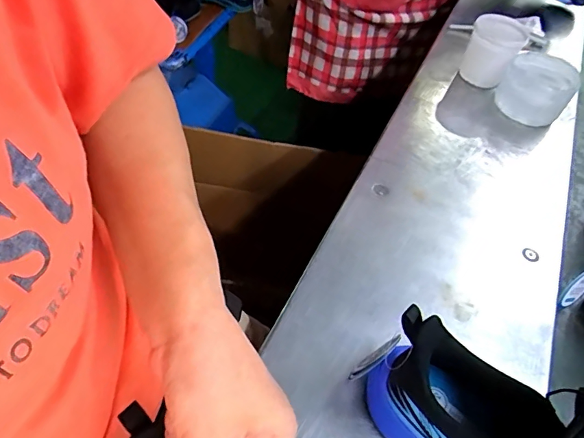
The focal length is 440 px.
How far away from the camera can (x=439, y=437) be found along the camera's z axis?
11.36 inches

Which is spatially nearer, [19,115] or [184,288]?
[19,115]

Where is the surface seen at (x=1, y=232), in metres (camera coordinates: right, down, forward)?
(-0.103, 0.005, 0.155)

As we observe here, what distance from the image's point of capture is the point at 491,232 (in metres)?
0.48

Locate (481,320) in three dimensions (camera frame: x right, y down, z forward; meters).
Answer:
(0.182, 0.097, 0.417)

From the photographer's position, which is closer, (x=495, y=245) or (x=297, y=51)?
(x=495, y=245)

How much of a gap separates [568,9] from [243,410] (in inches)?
40.81

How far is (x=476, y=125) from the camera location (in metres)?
0.60

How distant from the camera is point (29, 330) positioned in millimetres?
173

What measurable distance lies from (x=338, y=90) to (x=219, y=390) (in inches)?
35.51

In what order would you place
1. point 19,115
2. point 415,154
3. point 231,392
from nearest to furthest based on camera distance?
1. point 19,115
2. point 231,392
3. point 415,154

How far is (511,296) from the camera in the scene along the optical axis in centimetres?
43.5

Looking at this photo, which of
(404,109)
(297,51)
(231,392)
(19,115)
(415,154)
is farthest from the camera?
(297,51)

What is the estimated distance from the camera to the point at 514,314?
42.1cm

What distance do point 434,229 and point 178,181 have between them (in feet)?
1.02

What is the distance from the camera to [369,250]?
0.45 metres

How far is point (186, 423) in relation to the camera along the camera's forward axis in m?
0.20

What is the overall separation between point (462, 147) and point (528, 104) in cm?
12.4

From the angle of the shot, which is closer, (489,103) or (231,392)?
(231,392)

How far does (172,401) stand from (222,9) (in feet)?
3.27

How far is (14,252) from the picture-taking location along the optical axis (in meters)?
0.16

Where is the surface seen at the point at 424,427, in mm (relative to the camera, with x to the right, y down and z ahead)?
(90, 141, 296)
